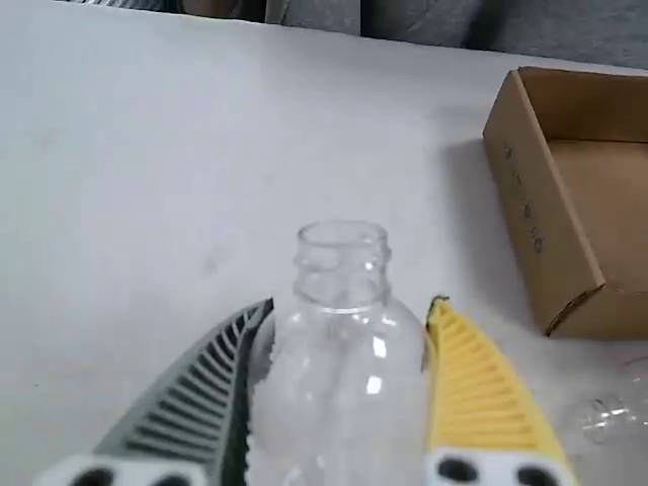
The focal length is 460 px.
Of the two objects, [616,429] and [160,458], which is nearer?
[160,458]

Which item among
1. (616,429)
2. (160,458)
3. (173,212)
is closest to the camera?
(160,458)

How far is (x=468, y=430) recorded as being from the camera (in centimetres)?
8.4

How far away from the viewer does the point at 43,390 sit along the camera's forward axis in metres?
0.216

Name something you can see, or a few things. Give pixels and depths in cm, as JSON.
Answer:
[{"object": "white table", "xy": [153, 152], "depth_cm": 32.9}]

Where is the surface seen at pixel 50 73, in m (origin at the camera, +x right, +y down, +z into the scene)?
(-0.232, -0.143, 0.386)

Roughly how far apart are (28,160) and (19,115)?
0.057 metres

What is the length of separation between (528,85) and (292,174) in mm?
166

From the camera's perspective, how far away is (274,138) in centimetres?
34.6

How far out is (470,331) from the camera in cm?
11.2

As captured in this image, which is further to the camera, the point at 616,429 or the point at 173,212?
the point at 173,212

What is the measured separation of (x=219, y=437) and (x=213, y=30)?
1.450ft

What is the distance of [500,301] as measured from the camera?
256mm

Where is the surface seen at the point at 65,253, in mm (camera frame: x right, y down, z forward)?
(-152, 6, 269)

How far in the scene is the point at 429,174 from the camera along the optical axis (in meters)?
0.326

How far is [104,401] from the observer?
0.701ft

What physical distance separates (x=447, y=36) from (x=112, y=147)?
0.302 metres

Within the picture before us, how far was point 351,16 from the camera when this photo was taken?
411 mm
